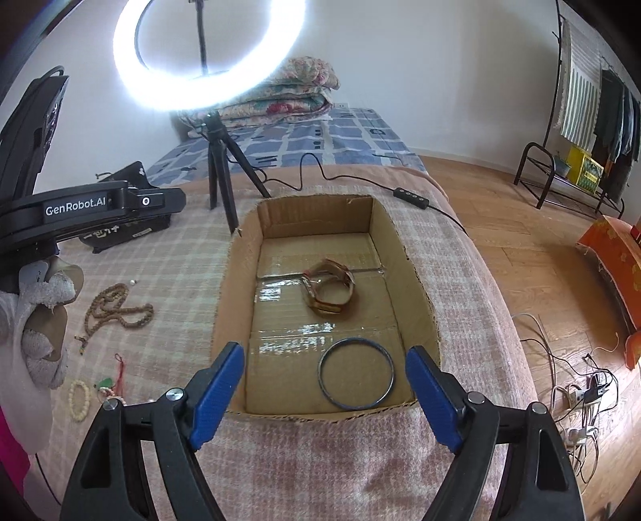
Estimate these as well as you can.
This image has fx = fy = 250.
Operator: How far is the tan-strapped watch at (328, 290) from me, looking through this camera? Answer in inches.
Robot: That's 11.1 inches.
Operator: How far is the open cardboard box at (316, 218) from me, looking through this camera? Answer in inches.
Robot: That's 13.2 inches.
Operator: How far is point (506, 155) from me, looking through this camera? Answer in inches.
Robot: That's 52.6 inches.
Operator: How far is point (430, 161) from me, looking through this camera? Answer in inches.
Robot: That's 55.7 inches.
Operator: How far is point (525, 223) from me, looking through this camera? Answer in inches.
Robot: That's 38.1 inches.
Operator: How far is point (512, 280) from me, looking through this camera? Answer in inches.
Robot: That's 28.0 inches.
